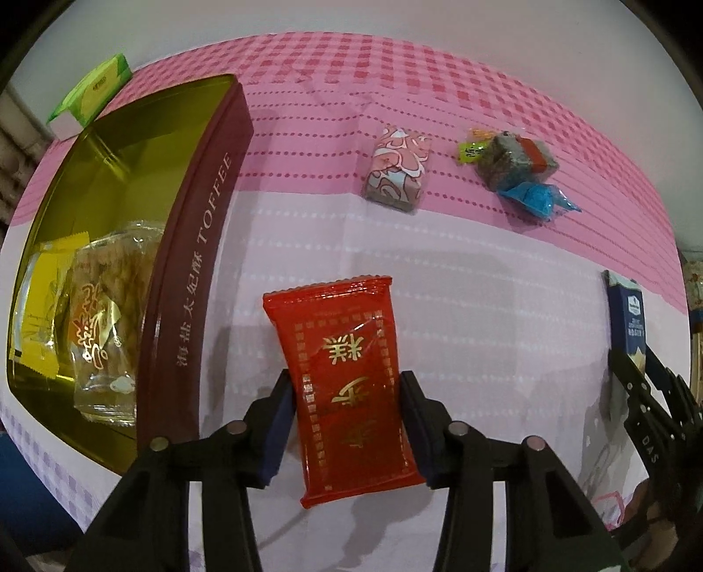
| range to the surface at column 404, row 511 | 11.5 cm. |
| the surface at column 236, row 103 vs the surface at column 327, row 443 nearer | The surface at column 327, row 443. |
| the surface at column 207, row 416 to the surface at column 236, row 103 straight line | 18.4 cm. |
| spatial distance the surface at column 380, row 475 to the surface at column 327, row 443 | 2.9 cm. |
